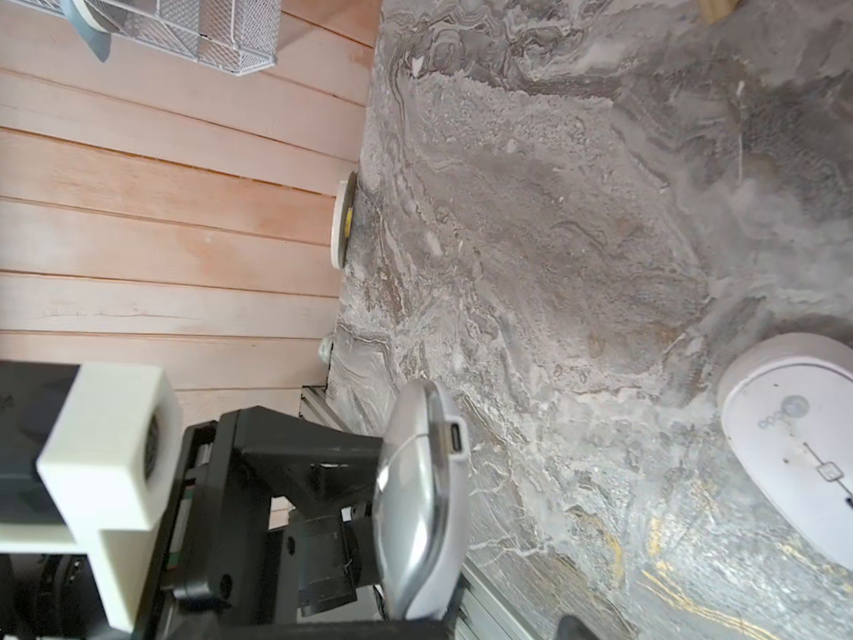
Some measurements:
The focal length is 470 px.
(1) Can you tell me the distance from the gripper's fingers to the white mouse at pixel 840,454?
[A] 0.302 m
[B] 0.106 m
[C] 0.150 m
[D] 0.213 m
Solution: [D]
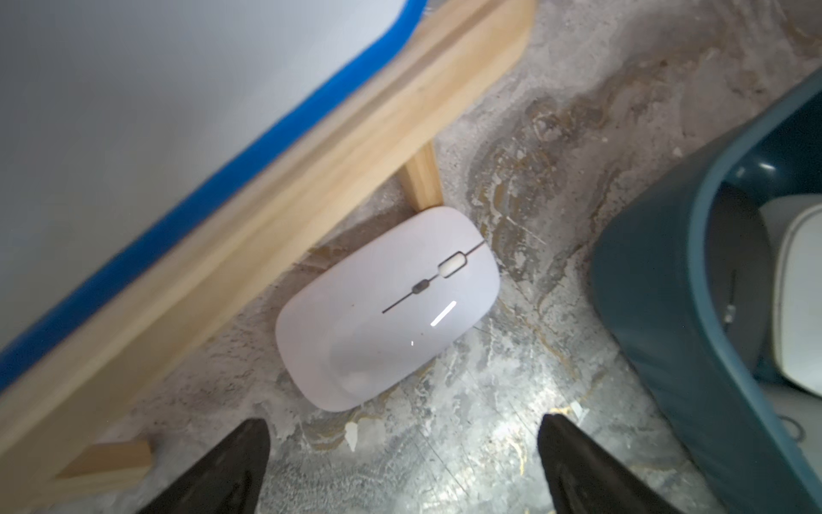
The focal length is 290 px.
(2) Can you tell me the distance from the gripper's fingers to the scroll wheel?
[A] 0.142 m
[B] 0.030 m
[C] 0.065 m
[D] 0.311 m
Solution: [C]
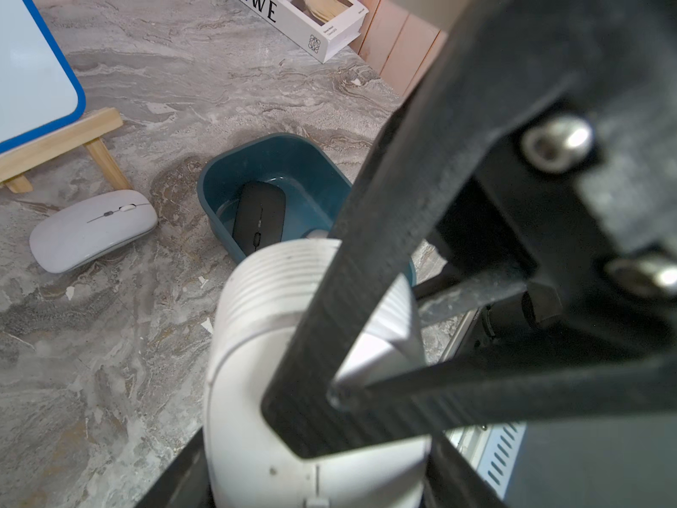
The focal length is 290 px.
(3) Can you tell me the distance from the gripper's fingers to the black mouse at pixel 262,201?
[A] 0.582 m
[B] 2.383 m
[C] 1.177 m
[D] 0.287 m
Solution: [D]
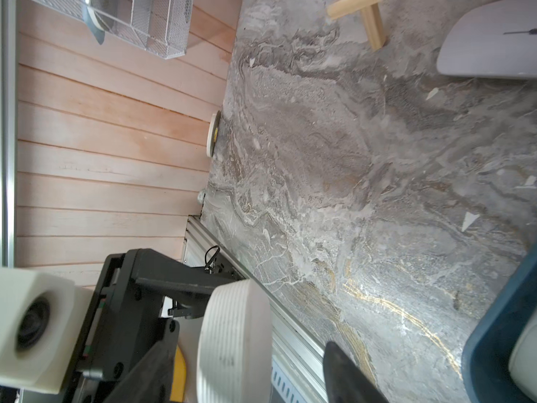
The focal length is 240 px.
(4) Can you tell me the distance from the gripper's fingers to the white mouse at pixel 514,38?
[A] 0.604 m
[B] 0.430 m
[C] 0.306 m
[D] 0.849 m
Solution: [C]
